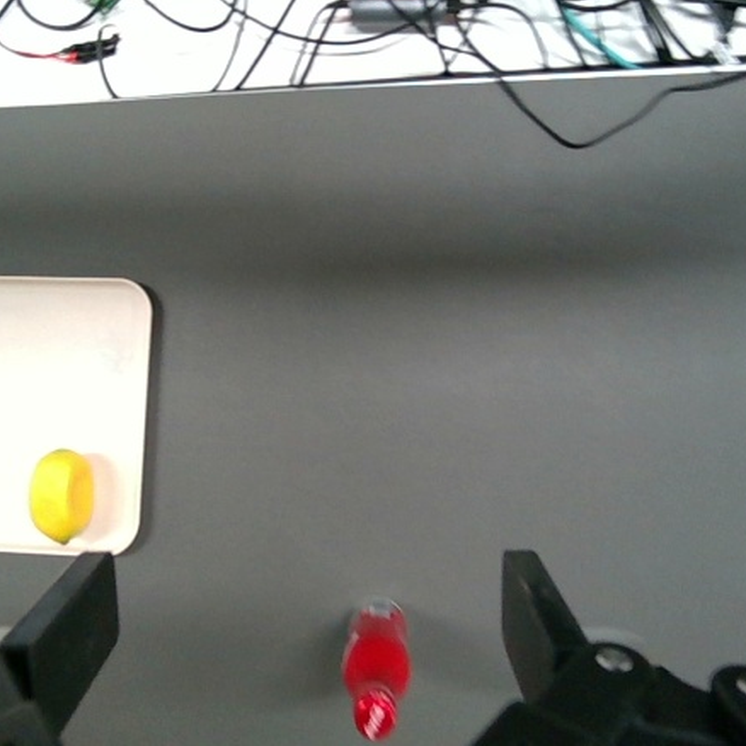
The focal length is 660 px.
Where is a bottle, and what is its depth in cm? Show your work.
Location: (377, 665)
Edge pixels: (343, 671), (411, 671)
Size in the image = 411 - 343 = 68 px
Actual size: about 5.2 cm
Distance from the camera = focal length * actual size / size in the image = 660 * 5.2 / 68 = 50.5 cm
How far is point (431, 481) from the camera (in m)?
0.619
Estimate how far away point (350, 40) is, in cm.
67.1
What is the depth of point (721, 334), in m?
0.619
